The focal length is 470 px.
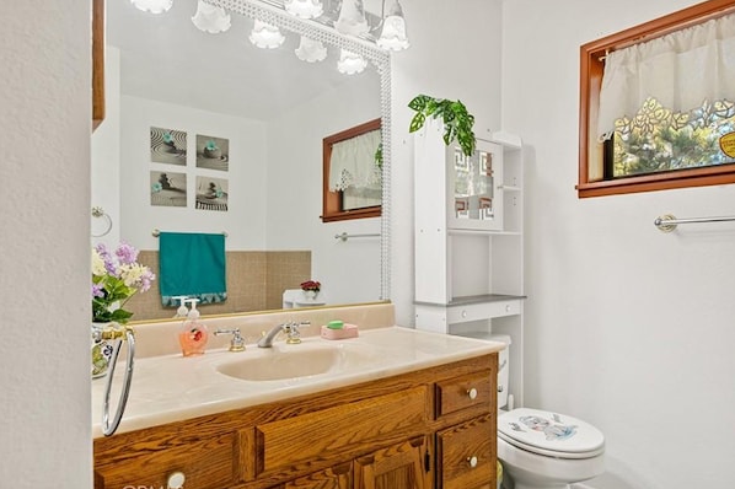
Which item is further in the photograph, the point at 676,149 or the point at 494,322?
the point at 494,322

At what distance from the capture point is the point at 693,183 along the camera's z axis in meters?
1.91

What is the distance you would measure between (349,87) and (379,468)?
1.44 metres

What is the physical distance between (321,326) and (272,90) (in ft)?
2.97

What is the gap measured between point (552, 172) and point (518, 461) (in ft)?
4.41

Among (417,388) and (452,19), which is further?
(452,19)

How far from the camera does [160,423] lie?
910mm

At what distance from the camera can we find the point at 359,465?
1222 millimetres

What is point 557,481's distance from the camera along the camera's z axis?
1.76 meters

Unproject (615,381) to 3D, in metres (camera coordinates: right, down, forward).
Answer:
(1.10, 0.61, 2.14)

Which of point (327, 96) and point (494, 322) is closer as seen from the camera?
point (327, 96)

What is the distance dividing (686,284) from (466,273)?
3.02 ft

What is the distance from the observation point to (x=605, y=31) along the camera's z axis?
86.3 inches

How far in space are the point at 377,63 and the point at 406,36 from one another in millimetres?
177

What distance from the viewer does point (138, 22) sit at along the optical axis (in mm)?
1458

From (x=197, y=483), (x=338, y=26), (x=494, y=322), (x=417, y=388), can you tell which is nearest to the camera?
(x=197, y=483)

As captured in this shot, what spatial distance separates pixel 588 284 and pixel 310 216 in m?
1.35

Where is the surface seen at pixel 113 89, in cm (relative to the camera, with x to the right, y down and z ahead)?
(-77, -47, 142)

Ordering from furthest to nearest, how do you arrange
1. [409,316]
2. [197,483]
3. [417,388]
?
[409,316] > [417,388] > [197,483]

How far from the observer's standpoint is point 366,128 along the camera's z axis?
2.03 metres

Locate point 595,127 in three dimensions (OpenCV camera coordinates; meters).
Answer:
(1.06, -0.55, 2.22)

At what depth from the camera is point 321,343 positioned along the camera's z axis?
167 centimetres

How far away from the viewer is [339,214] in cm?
193
